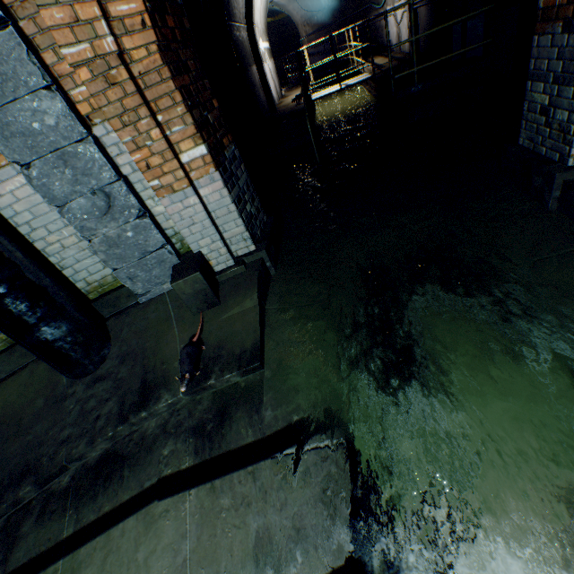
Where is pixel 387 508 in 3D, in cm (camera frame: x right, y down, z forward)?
(66, 144, 186)

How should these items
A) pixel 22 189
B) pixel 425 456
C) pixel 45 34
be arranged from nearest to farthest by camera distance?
pixel 425 456, pixel 45 34, pixel 22 189

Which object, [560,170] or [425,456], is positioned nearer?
[425,456]

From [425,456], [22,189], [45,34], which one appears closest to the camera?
[425,456]

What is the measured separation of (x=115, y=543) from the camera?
1949 mm

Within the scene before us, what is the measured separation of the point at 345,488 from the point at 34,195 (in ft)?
11.8

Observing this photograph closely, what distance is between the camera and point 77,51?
7.16ft

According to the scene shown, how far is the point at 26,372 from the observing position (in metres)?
3.15

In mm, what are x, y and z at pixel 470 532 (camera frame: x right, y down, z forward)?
(1074, 1436, 1681)

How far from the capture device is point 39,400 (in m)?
3.00

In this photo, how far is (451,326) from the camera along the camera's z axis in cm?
253

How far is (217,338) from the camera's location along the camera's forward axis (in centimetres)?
294

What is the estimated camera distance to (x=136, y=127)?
2549 mm

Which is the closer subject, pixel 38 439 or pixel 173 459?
pixel 173 459

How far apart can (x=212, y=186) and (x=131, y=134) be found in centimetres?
83

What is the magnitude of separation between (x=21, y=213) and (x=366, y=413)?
360 centimetres

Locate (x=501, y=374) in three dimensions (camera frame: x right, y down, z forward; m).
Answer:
(1.58, 0.64, 2.11)

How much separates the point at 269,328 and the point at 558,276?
2.57 m

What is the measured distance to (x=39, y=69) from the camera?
85.1 inches

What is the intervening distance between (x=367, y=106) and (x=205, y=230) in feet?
31.5

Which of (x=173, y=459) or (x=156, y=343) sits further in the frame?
(x=156, y=343)

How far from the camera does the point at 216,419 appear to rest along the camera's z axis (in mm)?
2404

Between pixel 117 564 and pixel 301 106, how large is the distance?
982cm
